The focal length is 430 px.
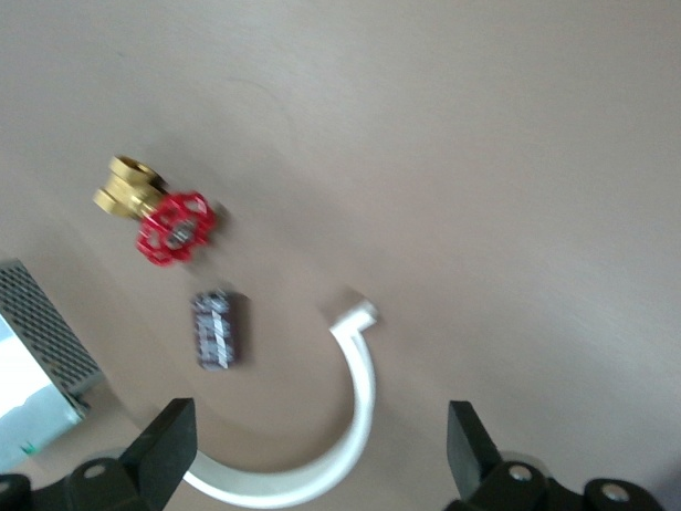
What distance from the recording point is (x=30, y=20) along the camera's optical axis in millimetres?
286

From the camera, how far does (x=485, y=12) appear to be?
249 millimetres

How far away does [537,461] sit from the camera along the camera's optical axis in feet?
0.937

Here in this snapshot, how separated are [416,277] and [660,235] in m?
0.149

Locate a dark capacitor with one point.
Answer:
(218, 329)

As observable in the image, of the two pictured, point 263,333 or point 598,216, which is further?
point 263,333

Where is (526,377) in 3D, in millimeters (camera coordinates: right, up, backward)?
(123, -81, -278)

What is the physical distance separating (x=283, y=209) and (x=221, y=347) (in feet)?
0.320

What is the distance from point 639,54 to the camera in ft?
0.790

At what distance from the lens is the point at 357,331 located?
28.0cm

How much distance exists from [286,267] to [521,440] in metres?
0.198

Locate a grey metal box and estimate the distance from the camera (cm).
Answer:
(30, 357), 28.2 cm

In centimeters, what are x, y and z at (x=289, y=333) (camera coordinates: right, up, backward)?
(-3.5, -5.4, -29.6)

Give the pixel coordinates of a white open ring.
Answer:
(356, 435)

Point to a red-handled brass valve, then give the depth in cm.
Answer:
[169, 223], 25.2 cm

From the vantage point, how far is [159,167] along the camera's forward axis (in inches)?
11.42

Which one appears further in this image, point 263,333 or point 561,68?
point 263,333

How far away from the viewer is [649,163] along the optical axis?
0.248 metres

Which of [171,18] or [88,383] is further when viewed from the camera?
[88,383]

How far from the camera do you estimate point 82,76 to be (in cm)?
28.8

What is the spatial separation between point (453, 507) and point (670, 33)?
0.930 feet
